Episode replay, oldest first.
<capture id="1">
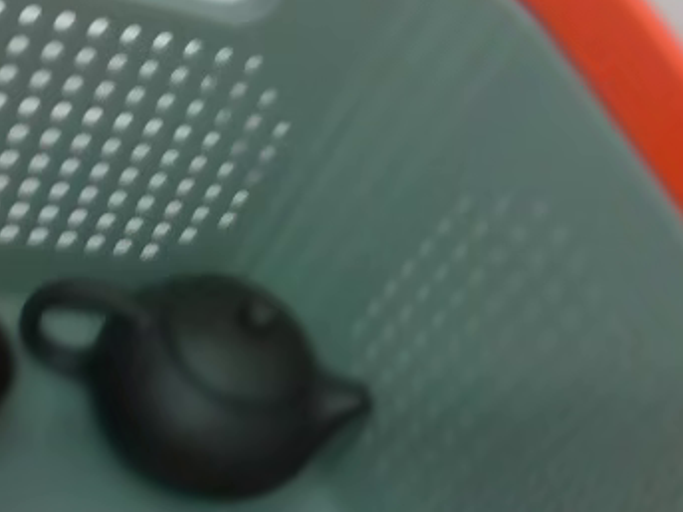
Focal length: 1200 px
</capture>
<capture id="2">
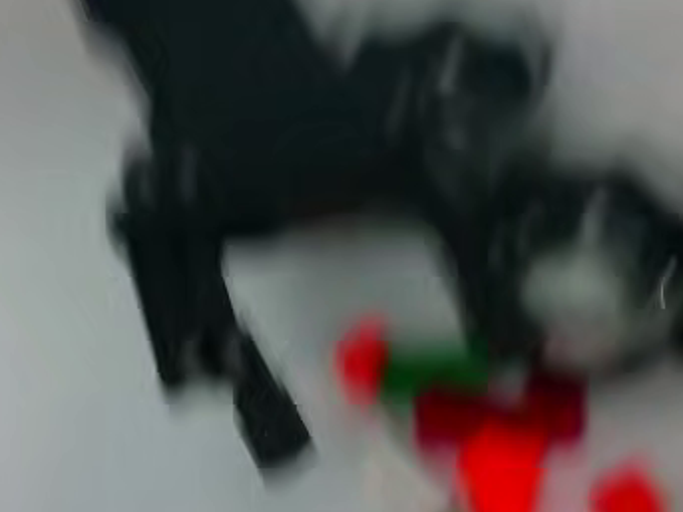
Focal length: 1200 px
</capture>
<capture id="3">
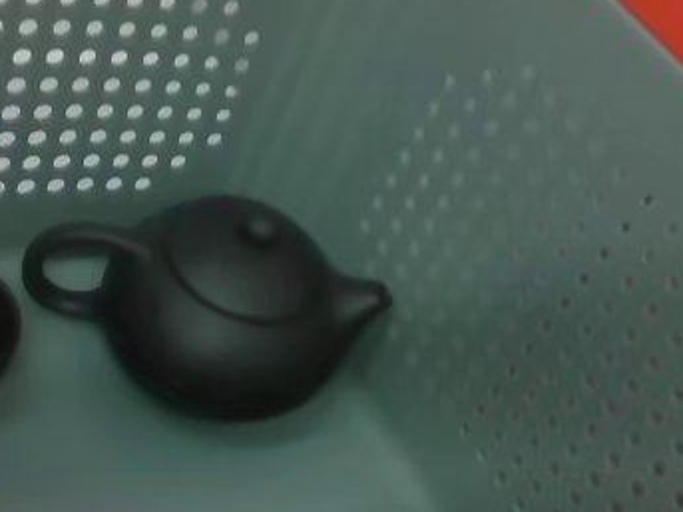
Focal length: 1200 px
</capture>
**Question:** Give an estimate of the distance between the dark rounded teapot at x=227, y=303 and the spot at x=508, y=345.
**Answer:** roughly 85 millimetres

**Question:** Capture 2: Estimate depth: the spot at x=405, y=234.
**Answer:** 413 millimetres from the camera.

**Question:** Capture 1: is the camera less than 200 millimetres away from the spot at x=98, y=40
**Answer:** no

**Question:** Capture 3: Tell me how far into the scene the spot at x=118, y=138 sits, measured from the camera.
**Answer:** Approximately 390 millimetres.

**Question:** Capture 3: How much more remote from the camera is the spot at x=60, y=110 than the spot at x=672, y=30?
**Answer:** It's 65 millimetres farther away.

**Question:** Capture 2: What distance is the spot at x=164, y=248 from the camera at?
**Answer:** Roughly 290 millimetres.

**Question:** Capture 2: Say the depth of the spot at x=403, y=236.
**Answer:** Somewhere near 412 millimetres.

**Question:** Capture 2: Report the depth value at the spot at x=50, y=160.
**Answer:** It's 440 millimetres away.

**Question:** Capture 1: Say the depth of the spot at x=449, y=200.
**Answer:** It's 379 millimetres away.

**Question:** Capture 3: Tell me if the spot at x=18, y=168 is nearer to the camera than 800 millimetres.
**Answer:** yes

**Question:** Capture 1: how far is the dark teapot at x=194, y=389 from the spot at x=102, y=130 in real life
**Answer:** Roughly 84 millimetres in a straight line.

